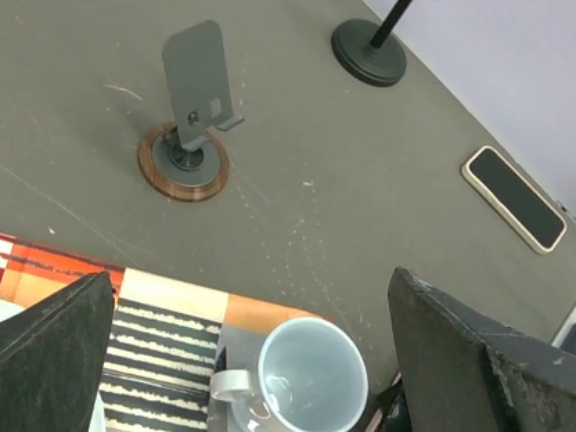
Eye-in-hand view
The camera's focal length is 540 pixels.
**Question:** What's the z-distance of the light blue mug located at [308, 380] from the camera?
**Answer:** 43.9 cm

**Question:** What's the z-distance of the phone stand located at [198, 90] from the camera?
**Answer:** 46.8 cm

**Question:** What's the z-distance of the spot at pixel [477, 220] from the camera?
**Answer:** 68.9 cm

**Question:** What's the z-distance of the spot at pixel [522, 291] from the camera?
**Answer:** 66.1 cm

**Question:** What's the z-distance of the spot at pixel [281, 201] from the camera?
**Answer:** 57.4 cm

**Question:** What's the z-distance of the spot at pixel [348, 377] from the camera?
**Answer:** 41.1 cm

